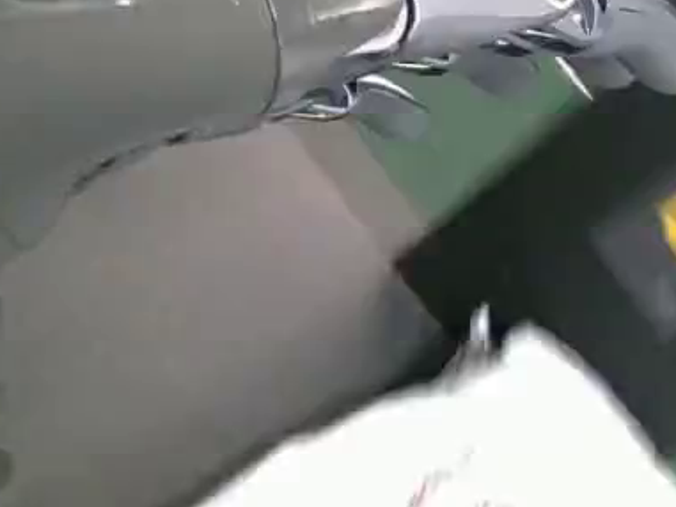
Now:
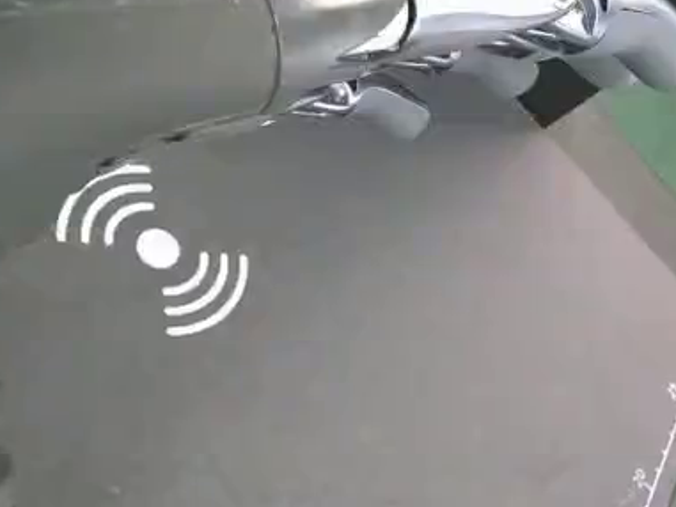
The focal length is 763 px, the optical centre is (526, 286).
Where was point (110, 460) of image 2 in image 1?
out of view
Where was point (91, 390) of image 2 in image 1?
out of view
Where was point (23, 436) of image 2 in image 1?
out of view
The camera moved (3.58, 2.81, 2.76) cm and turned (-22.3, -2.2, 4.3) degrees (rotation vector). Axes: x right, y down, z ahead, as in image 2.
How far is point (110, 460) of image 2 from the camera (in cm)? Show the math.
Same point in image 1: out of view, so can't triangulate
Depth ~ 19.2 cm
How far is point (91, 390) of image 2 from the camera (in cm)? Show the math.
Same point in image 1: out of view, so can't triangulate
Depth ~ 19.4 cm
